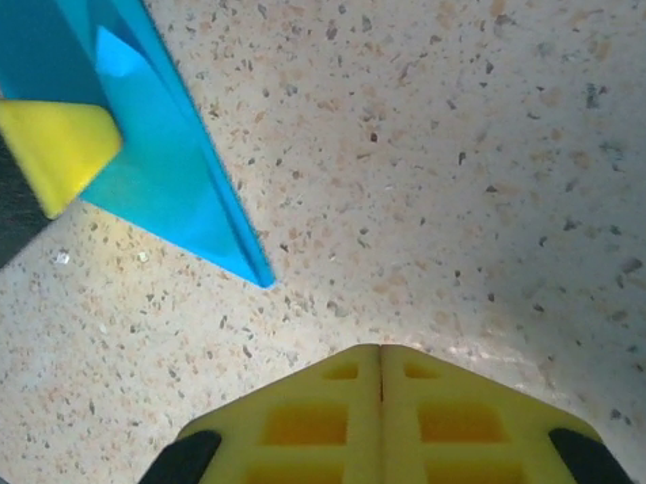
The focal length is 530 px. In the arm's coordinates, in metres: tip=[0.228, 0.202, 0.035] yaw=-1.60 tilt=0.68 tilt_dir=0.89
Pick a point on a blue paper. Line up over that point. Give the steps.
Blue paper: at (54, 7)
Going straight down, the gripper lands at: (450, 327)
Error right in the picture ≈ -0.155 m
Error up in the picture ≈ 0.091 m
Picture right, in the arm's axes = (cos(yaw), sin(yaw)) = (cos(-1.60), sin(-1.60)) = (-0.029, -1.000)
Picture up, in the arm's axes = (-sin(yaw), cos(yaw)) = (1.000, -0.029)
Move = error right × picture right + error up × picture up = -0.155 × (-0.029, -1.000) + 0.091 × (1.000, -0.029) = (0.095, 0.152) m
New position = tip + move = (0.228, 0.202) + (0.095, 0.152) = (0.323, 0.354) m
Length of the move = √(0.095² + 0.152²) = 0.179 m
Already lined up (within 0.02 m)? 0.179 ≥ 0.02, so no
